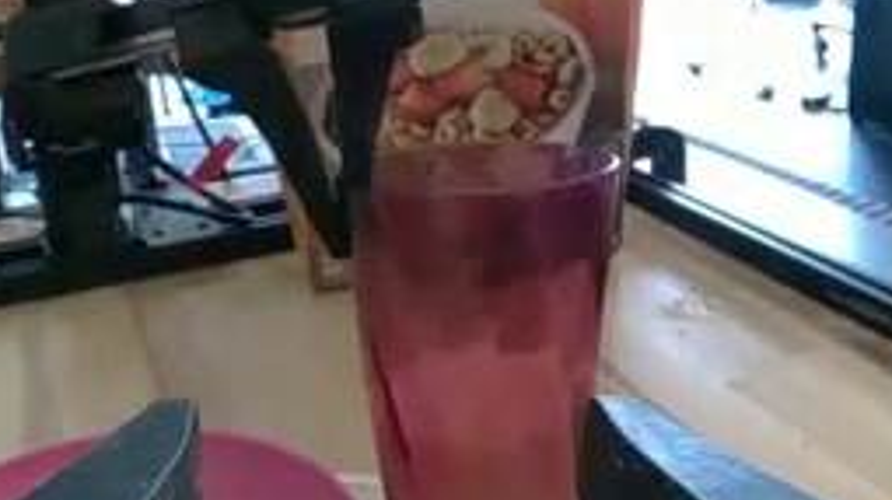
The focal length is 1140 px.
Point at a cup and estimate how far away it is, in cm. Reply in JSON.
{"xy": [480, 218], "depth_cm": 31.7}
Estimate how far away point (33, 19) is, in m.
0.36
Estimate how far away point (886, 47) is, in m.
3.49
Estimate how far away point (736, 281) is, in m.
0.67
